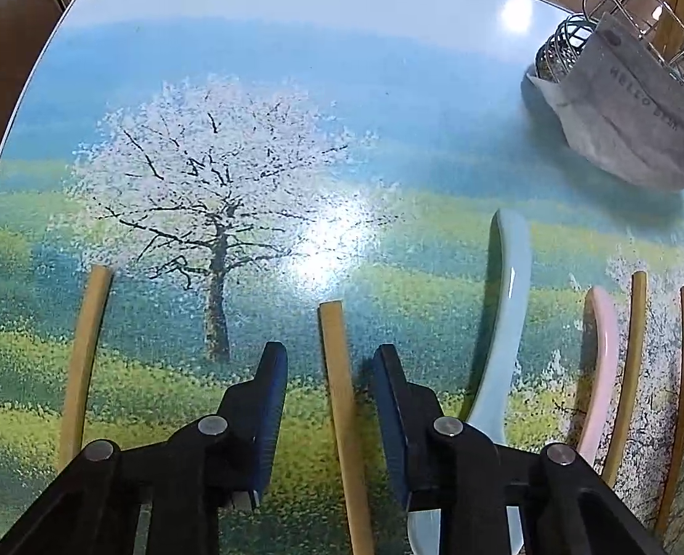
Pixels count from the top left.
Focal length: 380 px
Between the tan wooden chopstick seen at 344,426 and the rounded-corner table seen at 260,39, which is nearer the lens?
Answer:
tan wooden chopstick
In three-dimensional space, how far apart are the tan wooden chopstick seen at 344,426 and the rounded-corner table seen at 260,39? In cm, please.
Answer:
17.6
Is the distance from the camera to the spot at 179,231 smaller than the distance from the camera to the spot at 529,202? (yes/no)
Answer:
Yes.
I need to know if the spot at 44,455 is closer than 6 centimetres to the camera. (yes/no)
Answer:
No.
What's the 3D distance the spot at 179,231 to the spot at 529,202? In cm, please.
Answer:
15.3
